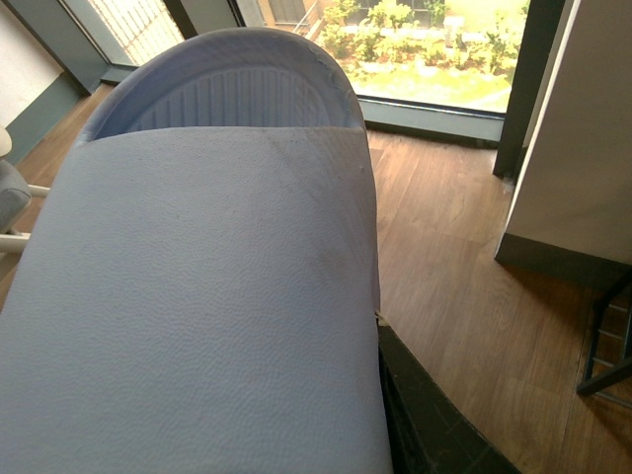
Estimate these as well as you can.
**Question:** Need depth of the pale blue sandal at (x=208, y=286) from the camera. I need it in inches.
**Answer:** 2.5 in

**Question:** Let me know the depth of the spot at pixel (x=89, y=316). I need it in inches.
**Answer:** 2.5 in

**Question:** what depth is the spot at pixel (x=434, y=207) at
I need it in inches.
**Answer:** 36.3 in

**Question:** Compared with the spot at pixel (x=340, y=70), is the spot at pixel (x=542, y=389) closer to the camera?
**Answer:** no

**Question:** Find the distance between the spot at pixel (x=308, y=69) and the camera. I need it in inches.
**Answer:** 3.8 in

